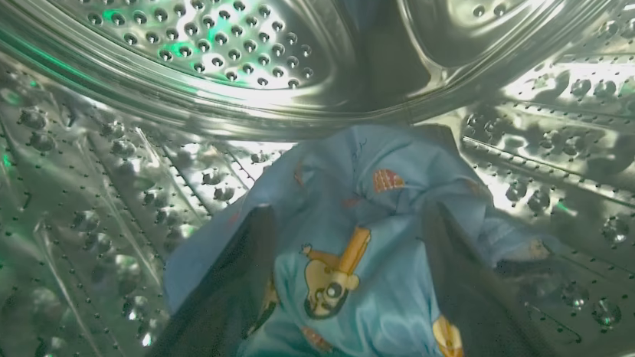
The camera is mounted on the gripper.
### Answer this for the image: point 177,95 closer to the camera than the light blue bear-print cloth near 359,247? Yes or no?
no

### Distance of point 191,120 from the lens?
By my estimate, point 191,120 is 30.3 centimeters from the camera.

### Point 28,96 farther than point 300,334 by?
Measured from the camera, point 28,96 sits behind point 300,334 by 5.3 centimeters.

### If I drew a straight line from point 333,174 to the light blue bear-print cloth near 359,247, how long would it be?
distance from point 333,174 to the light blue bear-print cloth near 359,247 is roughly 5.7 centimeters

